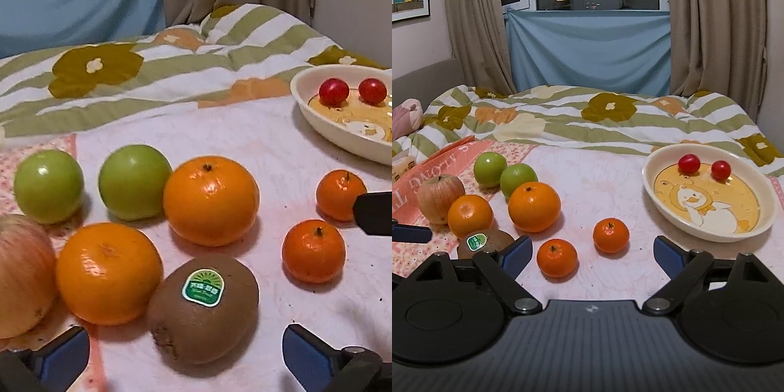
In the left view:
| the sticker located at (204, 288) depth (from camera) | 17.3 centimetres. |
| the sticker located at (204, 288) width estimate | 1.8 centimetres. |
